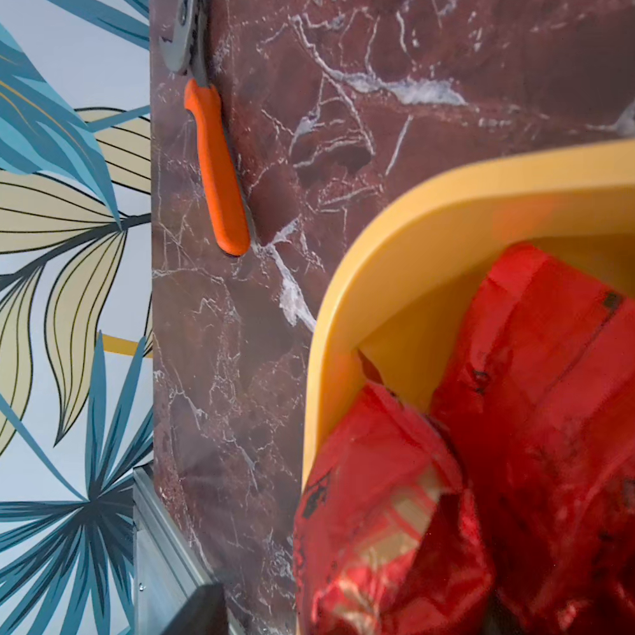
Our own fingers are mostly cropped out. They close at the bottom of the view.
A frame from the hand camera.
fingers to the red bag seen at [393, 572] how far ~3.2 cm.
